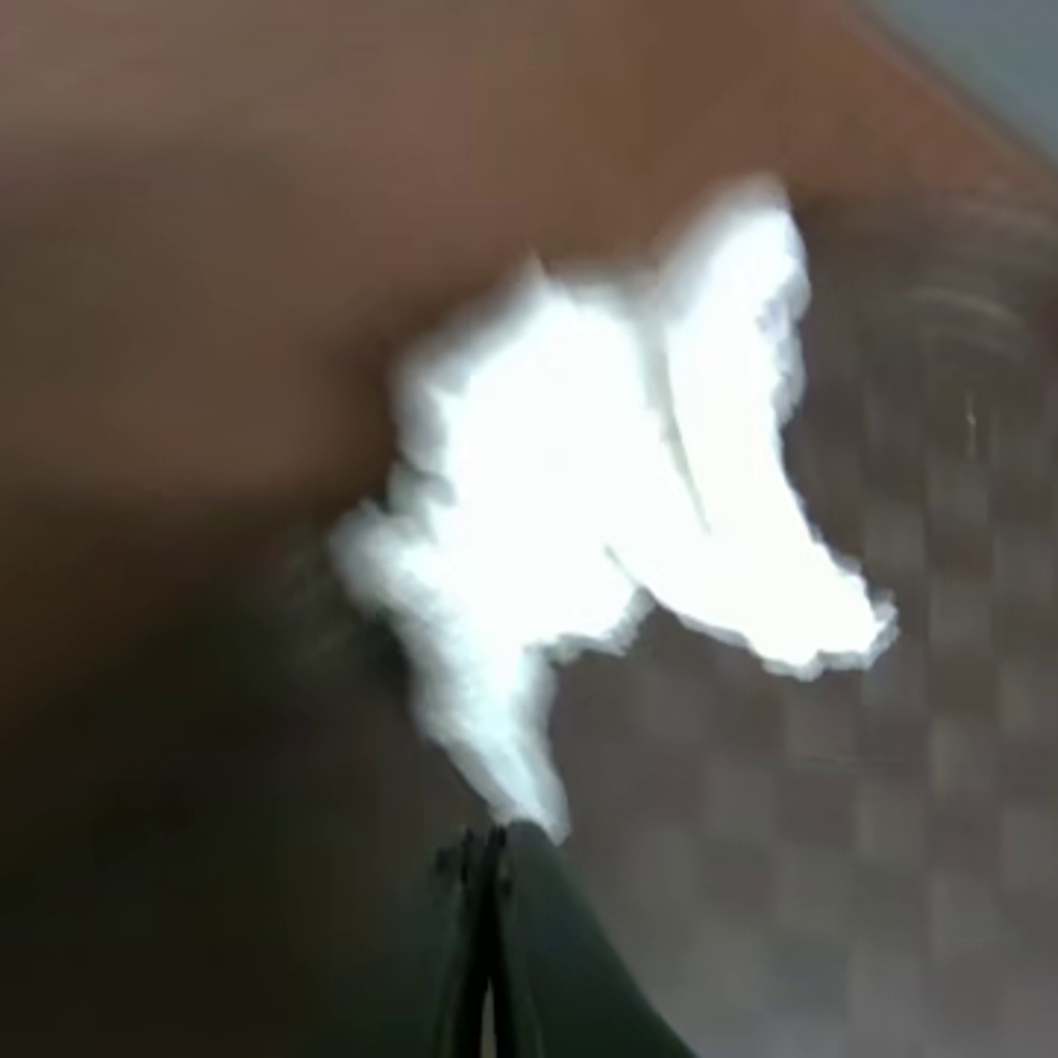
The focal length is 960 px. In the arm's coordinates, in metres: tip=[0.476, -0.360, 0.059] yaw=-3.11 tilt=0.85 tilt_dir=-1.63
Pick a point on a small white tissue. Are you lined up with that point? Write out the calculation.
Small white tissue: at (592, 501)
Going straight down, the gripper lands at: (430, 888)
Offset right in the image ≈ 0.020 m
Offset up in the image ≈ 0.052 m
Image right, in the arm's axes = (cos(yaw), sin(yaw)) = (cos(-3.11), sin(-3.11)) = (-1.000, -0.032)
Image up, in the arm's axes = (-sin(yaw), cos(yaw)) = (0.032, -1.000)
Move = offset right × image right + offset up × image up = 0.020 × (-1.000, -0.032) + 0.052 × (0.032, -1.000) = (-0.018, -0.053) m
Goal = tip + move = (0.476, -0.360) + (-0.018, -0.053) = (0.458, -0.413) m
Length of the move = √((-0.018)² + (-0.053)²) = 0.056 m
Lined up (within 0.02 m)? 0.056 ≥ 0.02, so no
